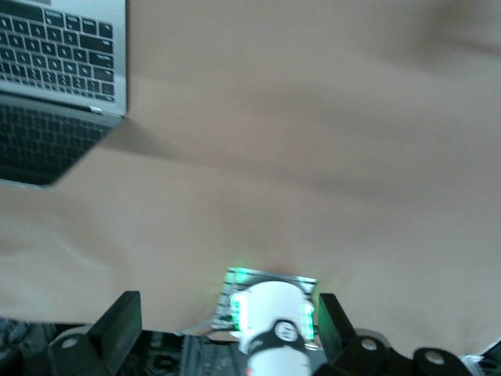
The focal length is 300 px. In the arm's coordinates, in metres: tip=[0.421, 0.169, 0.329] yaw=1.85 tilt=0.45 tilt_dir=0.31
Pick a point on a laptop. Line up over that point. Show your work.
Laptop: pixel (63, 84)
Spot straight below the gripper: (238, 108)
Offset right in the picture ~ -0.240 m
Offset up in the picture ~ 0.043 m
Picture right, in the arm's axes = (cos(yaw), sin(yaw)) = (cos(1.85), sin(1.85)) = (-0.276, 0.961)
Picture up, in the arm's axes = (-sin(yaw), cos(yaw)) = (-0.961, -0.276)
Move = offset right * picture right + offset up * picture up = -0.240 * (-0.276, 0.961) + 0.043 * (-0.961, -0.276) = (0.025, -0.243) m
Target = tip + move = (0.421, 0.169) + (0.025, -0.243) = (0.446, -0.074) m
Length of the move = sqrt(0.025**2 + (-0.243)**2) = 0.244 m
Lined up already (within 0.02 m)? 0.244 >= 0.02, so no
